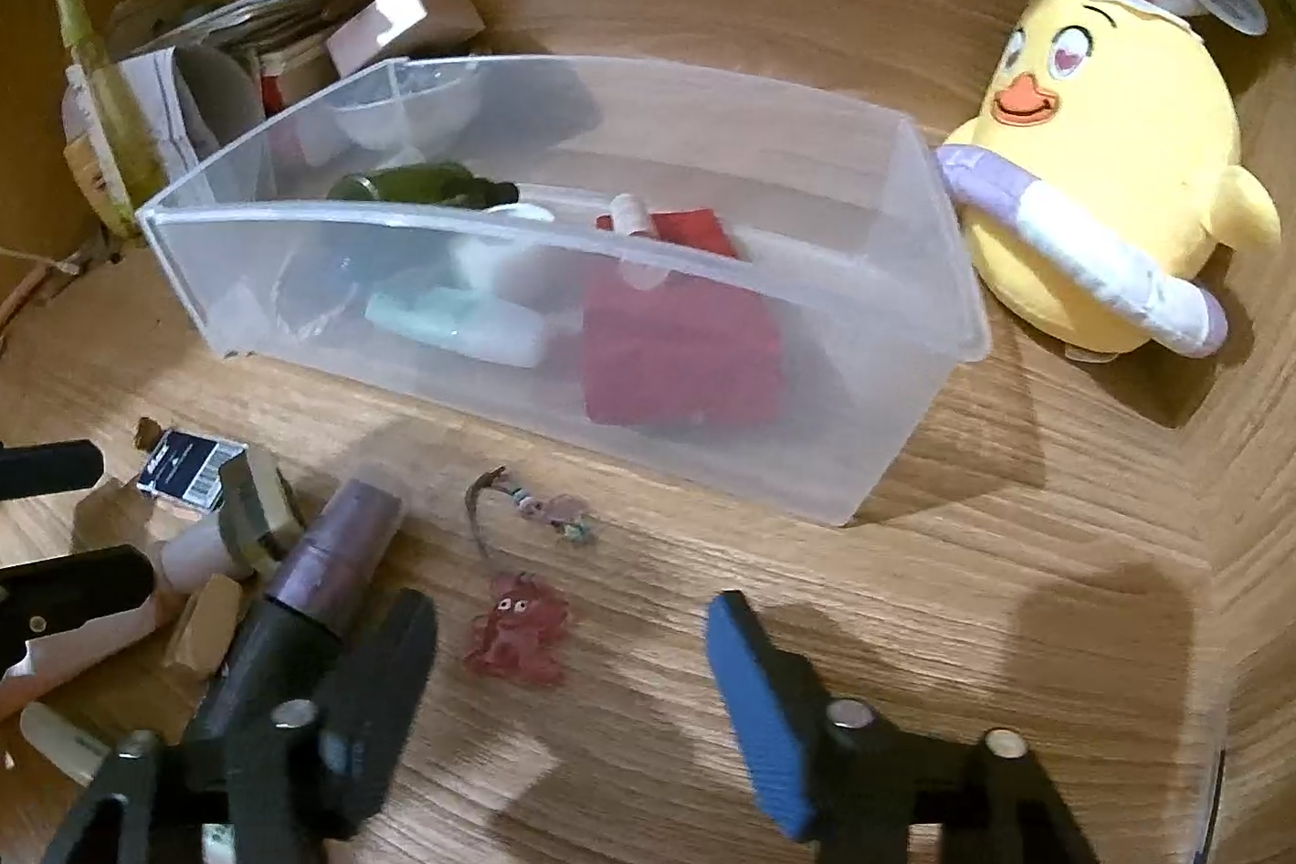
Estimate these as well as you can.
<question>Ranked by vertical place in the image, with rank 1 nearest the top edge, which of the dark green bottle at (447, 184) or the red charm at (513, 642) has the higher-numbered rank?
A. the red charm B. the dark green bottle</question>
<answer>A. the red charm</answer>
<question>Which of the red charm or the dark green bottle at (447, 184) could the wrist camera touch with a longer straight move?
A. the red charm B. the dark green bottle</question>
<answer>B. the dark green bottle</answer>
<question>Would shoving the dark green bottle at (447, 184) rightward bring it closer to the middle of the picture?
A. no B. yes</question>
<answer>B. yes</answer>
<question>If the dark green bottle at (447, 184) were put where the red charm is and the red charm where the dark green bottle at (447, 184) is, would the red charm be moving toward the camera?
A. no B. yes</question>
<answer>A. no</answer>
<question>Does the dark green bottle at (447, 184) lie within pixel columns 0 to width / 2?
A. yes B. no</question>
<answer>A. yes</answer>
